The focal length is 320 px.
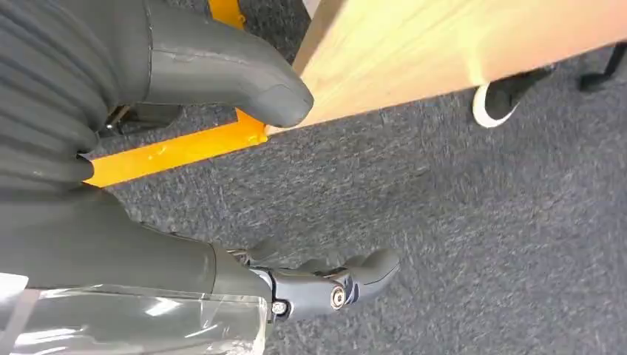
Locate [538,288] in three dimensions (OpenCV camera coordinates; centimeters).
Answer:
(63.2, 30.7, 89.0)

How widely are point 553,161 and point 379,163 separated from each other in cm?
51.0

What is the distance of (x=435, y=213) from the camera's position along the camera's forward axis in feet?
2.67

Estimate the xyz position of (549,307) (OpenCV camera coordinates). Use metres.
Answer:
(0.671, 0.363, 0.901)

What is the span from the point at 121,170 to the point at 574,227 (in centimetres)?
118.6

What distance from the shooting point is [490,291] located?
0.86 metres

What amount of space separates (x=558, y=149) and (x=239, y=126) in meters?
0.86

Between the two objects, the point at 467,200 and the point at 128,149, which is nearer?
the point at 128,149

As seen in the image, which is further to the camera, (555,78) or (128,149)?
(555,78)

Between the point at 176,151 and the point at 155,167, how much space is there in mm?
56

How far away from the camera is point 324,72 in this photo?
251 millimetres

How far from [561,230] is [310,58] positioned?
39.73 inches

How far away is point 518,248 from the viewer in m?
0.87

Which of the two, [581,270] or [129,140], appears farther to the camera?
[581,270]

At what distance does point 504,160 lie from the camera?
84.4 cm

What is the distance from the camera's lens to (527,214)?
34.19 inches

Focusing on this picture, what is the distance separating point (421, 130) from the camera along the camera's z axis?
79.6 centimetres

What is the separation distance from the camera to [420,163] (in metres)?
0.80

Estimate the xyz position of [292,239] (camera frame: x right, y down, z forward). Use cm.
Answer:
(-5.0, 14.1, 75.3)

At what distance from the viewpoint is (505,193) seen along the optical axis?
0.85 meters

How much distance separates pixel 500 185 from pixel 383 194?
1.087 feet
